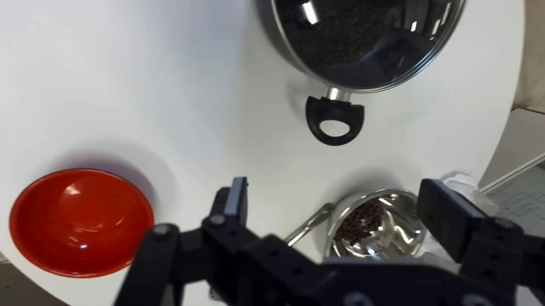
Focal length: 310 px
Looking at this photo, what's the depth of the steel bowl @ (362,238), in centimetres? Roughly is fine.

approximately 60cm

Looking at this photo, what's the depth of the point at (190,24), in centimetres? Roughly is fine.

approximately 40cm

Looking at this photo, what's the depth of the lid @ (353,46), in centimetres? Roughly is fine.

approximately 47cm

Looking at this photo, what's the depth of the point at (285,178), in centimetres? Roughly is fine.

approximately 53cm

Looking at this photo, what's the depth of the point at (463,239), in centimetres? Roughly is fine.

approximately 12cm

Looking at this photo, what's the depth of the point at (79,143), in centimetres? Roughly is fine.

approximately 41cm

